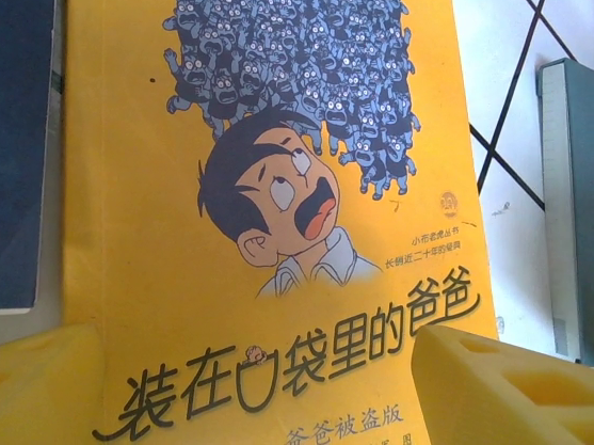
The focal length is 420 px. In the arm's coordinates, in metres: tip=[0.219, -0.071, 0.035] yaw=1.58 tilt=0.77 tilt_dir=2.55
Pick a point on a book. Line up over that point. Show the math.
Book: at (272, 220)
Going straight down, the gripper lands at: (223, 332)
Error right in the picture ≈ 0.014 m
Error up in the picture ≈ 0.029 m
Picture right, in the arm's axes = (cos(yaw), sin(yaw)) = (cos(1.58), sin(1.58)) = (-0.009, 1.000)
Picture up, in the arm's axes = (-sin(yaw), cos(yaw)) = (-1.000, -0.009)
Move = error right * picture right + error up * picture up = 0.014 * (-0.009, 1.000) + 0.029 * (-1.000, -0.009) = (-0.029, 0.014) m
New position = tip + move = (0.219, -0.071) + (-0.029, 0.014) = (0.190, -0.057) m
Length of the move = sqrt((-0.029)^2 + 0.014^2) = 0.032 m
Lined up before moving (within 0.02 m)? 0.032 >= 0.02, so no
